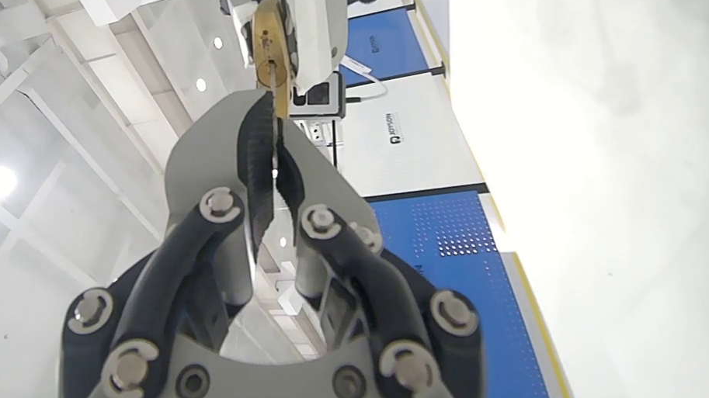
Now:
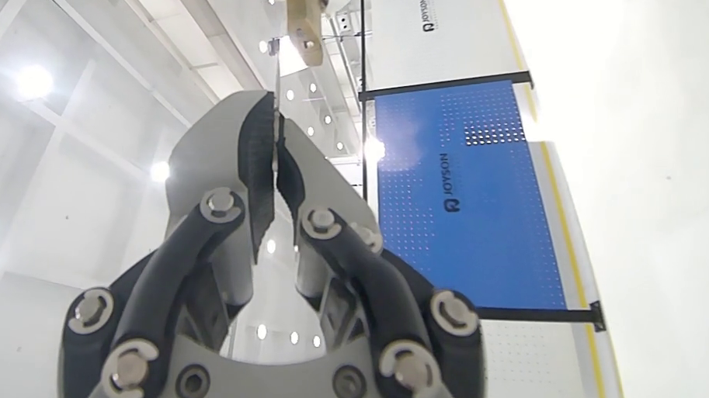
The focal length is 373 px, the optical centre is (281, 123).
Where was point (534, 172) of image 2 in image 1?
[510, 284]
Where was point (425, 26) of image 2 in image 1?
[392, 139]
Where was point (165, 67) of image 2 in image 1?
[135, 171]
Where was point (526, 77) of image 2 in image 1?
[485, 188]
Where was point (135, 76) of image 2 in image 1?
[104, 179]
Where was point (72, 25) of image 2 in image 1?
[47, 126]
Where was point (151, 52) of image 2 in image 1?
[124, 156]
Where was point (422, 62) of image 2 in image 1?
[391, 172]
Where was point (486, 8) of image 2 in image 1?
[446, 123]
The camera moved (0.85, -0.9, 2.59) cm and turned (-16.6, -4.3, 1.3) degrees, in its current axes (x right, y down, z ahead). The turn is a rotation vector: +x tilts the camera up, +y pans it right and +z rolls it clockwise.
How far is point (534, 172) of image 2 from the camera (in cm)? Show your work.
In image 1: (510, 284)
Lens distortion: too large to triangulate
Depth: about 213.5 cm
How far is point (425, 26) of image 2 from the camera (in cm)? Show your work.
In image 1: (392, 139)
Lens distortion: small
Corrected for the turn = (392, 139) rotated by (16.6, 4.3, -1.3) degrees = (427, 25)
Shift in x = 427 - 425 = 2 px, too small to triangulate
Depth: about 292.4 cm
